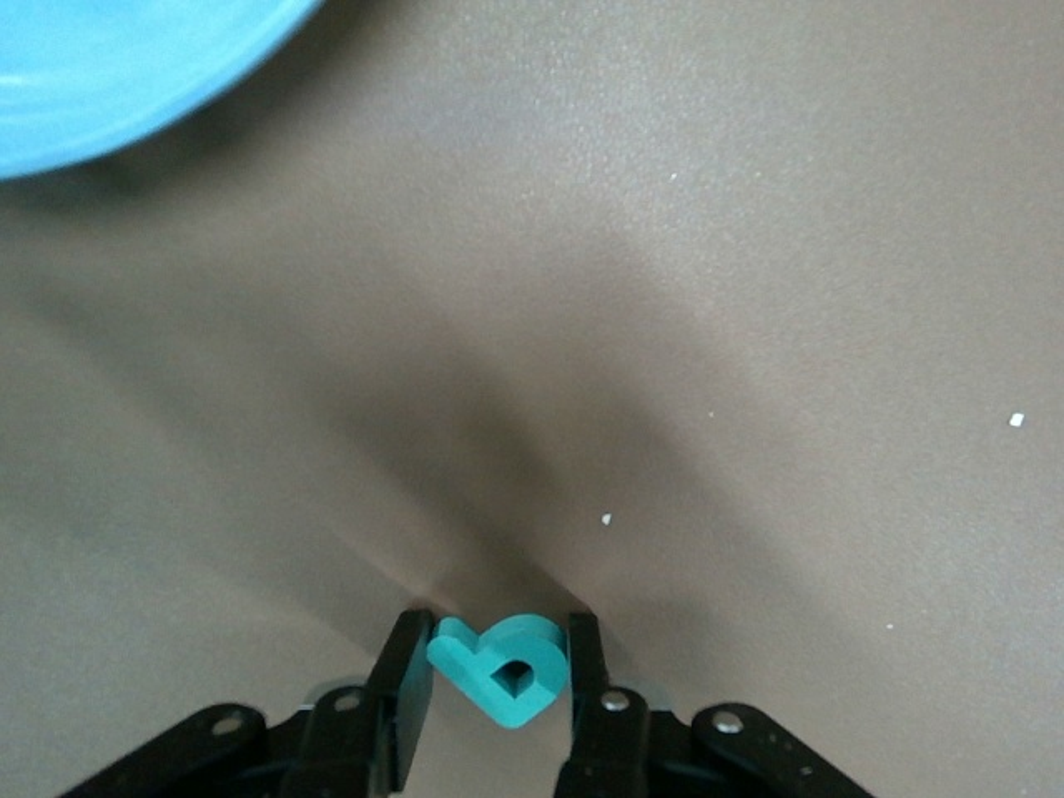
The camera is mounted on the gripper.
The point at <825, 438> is 0.0 cm above the work surface.
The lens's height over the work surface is 13.6 cm.
